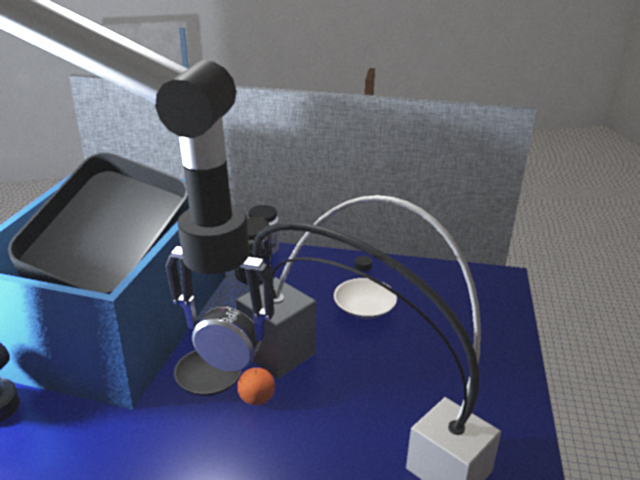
So how far away from us is the bowl near x=364, y=298 in this picture?
134.2 centimeters
Range to the tray near x=99, y=224?
119.5 centimeters
Compared with the surface at x=168, y=321, is the can near x=226, y=339 closer to the camera? Return a boolean.
True
In terms of distance from the camera, by what margin does the surface at x=564, y=423 exceed the surface at x=421, y=407?
102.0 centimeters
Please compute the straight-line distance between the tray near x=99, y=224 and the can near x=226, y=339.
48.5 centimeters
